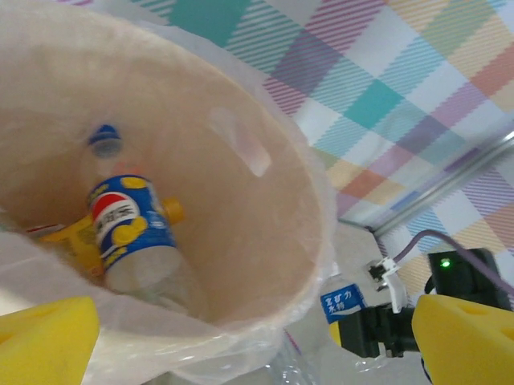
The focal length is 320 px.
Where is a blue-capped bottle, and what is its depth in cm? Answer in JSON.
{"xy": [145, 266], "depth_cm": 21.7}
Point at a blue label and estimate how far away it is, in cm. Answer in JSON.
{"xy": [131, 224], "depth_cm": 23.4}
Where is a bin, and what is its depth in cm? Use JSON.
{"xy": [81, 70], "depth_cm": 26.9}
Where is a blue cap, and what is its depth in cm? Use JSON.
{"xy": [106, 131], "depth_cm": 32.1}
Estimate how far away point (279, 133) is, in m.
0.30
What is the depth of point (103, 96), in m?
0.30
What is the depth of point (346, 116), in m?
0.61
